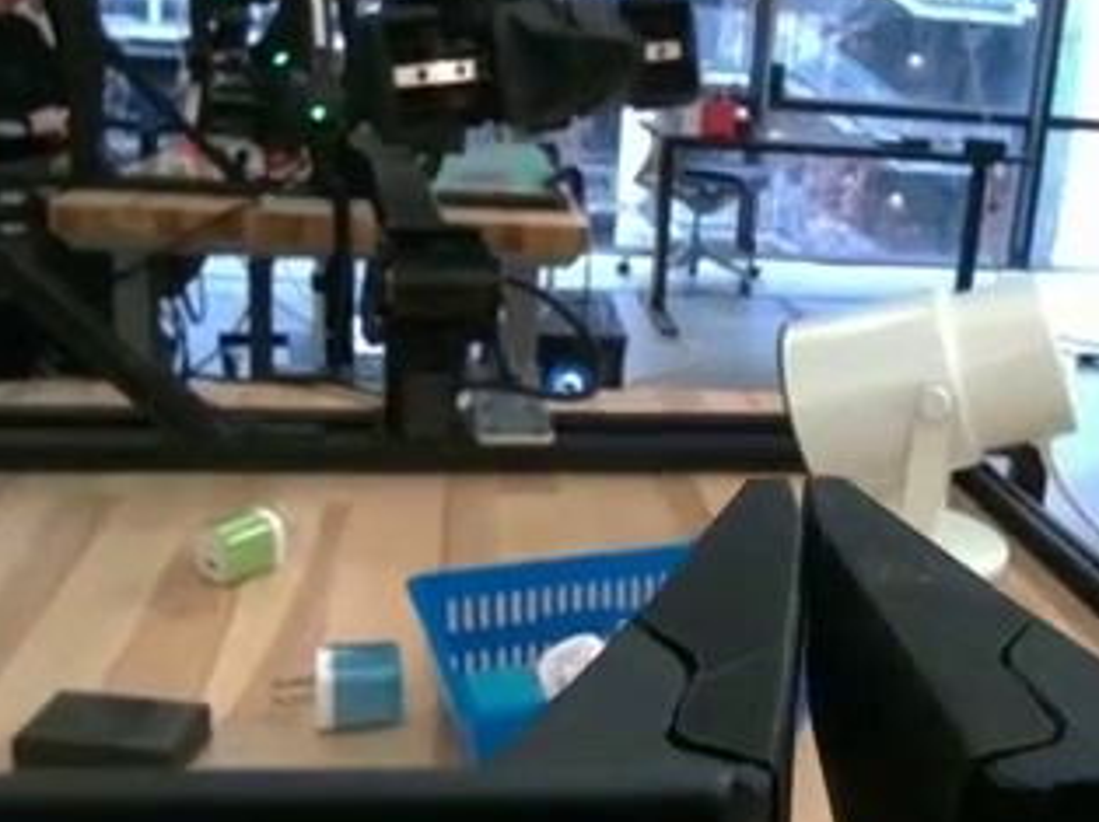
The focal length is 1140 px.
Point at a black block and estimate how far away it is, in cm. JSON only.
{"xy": [92, 732], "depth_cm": 42.9}
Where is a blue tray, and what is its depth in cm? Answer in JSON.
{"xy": [495, 613], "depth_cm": 48.3}
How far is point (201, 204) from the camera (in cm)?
166.7
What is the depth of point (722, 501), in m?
0.733
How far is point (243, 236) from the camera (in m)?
1.670
